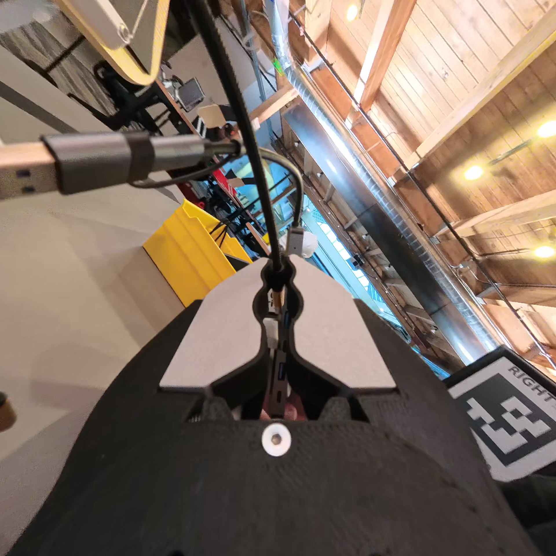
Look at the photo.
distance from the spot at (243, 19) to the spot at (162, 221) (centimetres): 639.0
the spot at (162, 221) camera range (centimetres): 51.1
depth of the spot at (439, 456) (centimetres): 5.0
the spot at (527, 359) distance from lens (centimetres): 389.5
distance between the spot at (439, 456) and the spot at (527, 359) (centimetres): 579.6
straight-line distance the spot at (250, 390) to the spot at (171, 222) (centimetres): 34.5
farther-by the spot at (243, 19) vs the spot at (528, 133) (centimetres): 228.2
